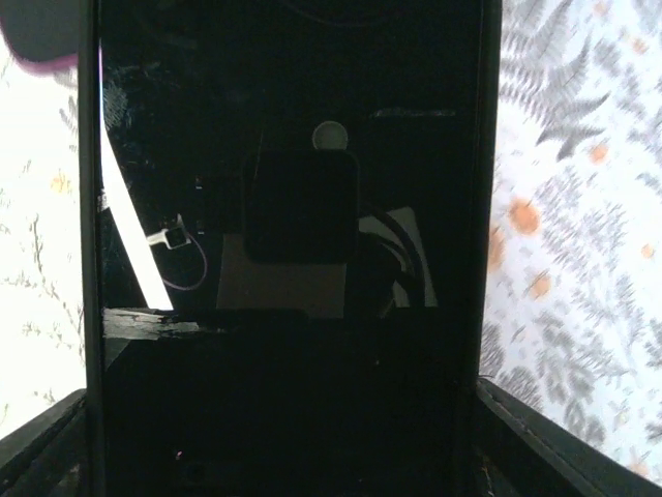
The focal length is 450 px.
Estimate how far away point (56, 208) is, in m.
0.21
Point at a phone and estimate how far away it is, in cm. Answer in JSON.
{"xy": [267, 297], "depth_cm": 8.2}
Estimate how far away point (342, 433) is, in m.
0.09
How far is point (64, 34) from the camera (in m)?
0.21
